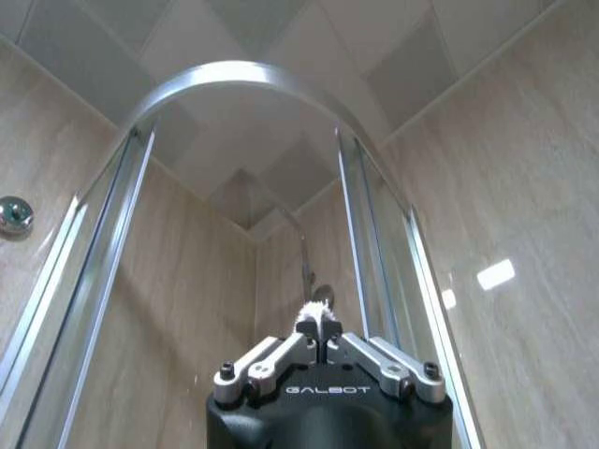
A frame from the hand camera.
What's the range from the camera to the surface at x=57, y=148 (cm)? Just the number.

109.7

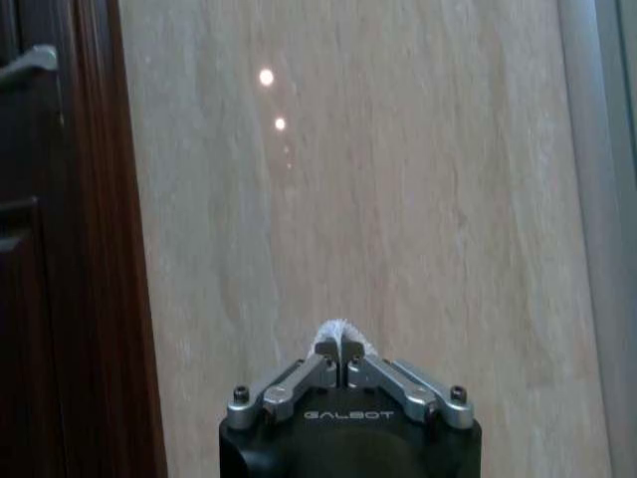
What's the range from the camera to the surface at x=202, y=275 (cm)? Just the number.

34.0

